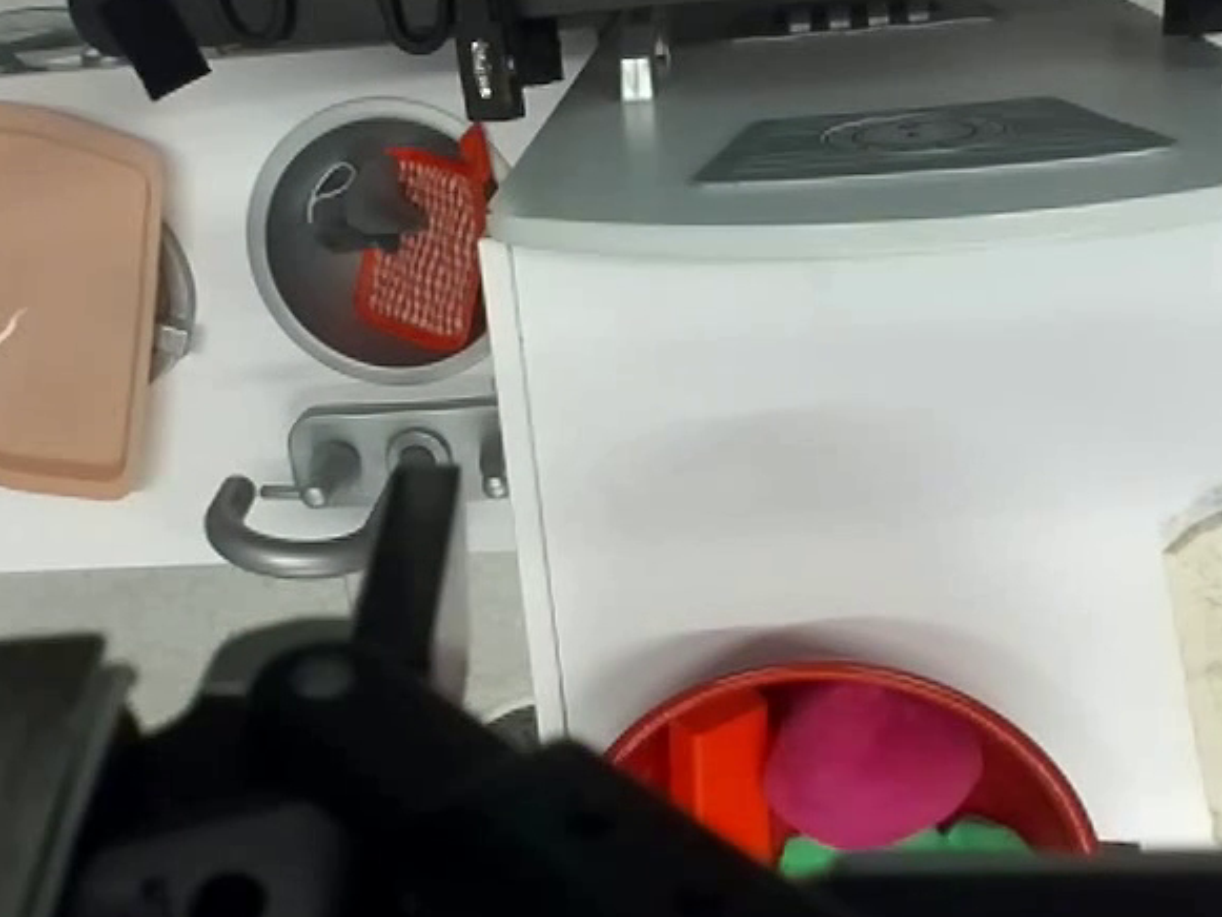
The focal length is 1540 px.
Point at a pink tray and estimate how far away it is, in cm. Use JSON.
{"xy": [28, 295], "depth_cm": 86.3}
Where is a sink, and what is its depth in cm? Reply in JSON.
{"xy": [301, 284], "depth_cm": 88.3}
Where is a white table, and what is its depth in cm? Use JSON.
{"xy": [215, 152], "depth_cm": 85.1}
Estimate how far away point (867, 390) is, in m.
0.460
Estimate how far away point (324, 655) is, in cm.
11.7
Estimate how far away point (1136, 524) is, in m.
0.463
